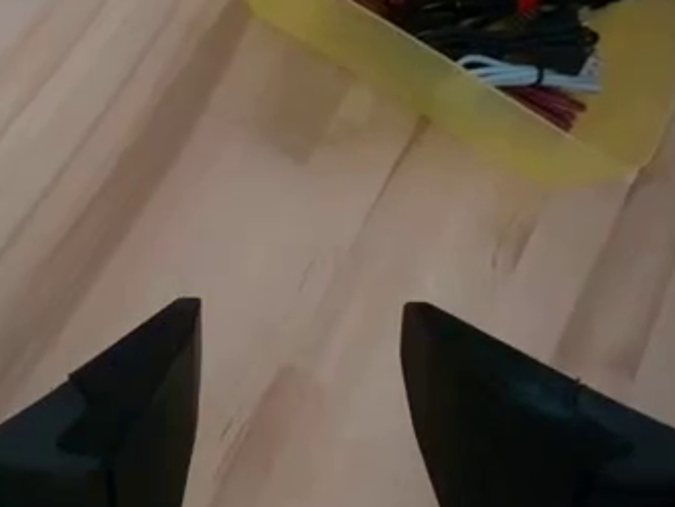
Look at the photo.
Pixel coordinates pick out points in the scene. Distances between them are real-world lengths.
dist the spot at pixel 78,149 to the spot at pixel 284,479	214 millimetres
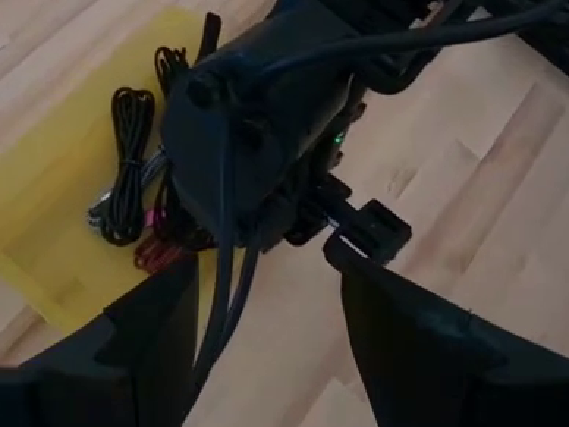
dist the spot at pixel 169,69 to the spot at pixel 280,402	304 millimetres
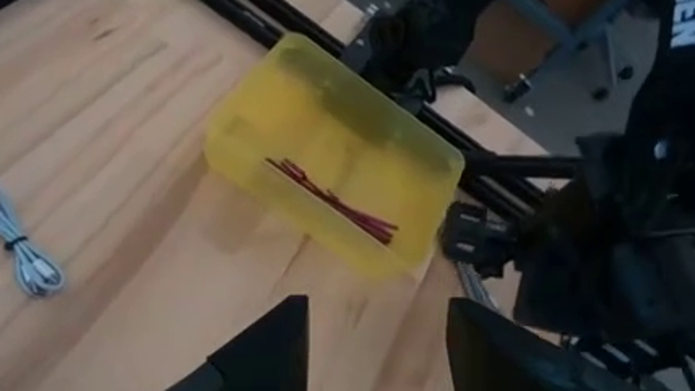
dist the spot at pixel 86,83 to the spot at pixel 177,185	143 millimetres
